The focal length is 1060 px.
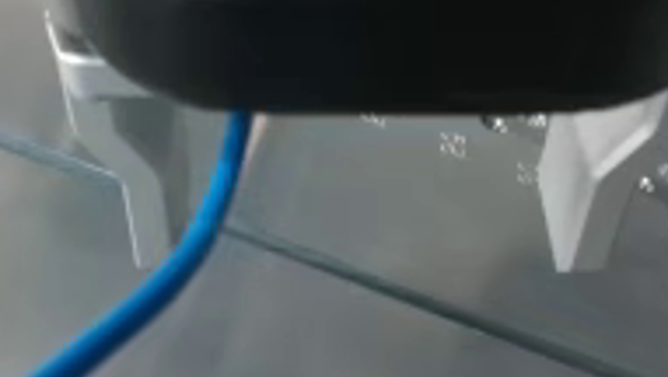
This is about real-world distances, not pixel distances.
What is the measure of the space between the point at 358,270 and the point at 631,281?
6.8cm

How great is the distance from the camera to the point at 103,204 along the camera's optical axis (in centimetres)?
19.3

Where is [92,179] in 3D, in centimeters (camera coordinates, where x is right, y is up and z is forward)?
(-4.5, 0.2, 19.7)

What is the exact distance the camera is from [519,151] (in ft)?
0.846

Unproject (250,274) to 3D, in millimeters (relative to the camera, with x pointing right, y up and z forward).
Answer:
(-15, -16, 194)

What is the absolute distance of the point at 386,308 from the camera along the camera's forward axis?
201mm

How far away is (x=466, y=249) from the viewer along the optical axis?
0.733ft

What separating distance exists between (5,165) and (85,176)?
1.5 cm

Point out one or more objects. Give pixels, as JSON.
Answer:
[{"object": "blue cable", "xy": [64, 371]}]

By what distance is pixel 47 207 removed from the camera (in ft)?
0.613

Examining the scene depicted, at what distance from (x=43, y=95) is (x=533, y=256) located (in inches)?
4.24

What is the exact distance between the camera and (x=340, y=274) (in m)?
0.203

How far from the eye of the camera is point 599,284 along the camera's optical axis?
23.2 cm

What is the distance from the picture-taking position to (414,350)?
0.196 m
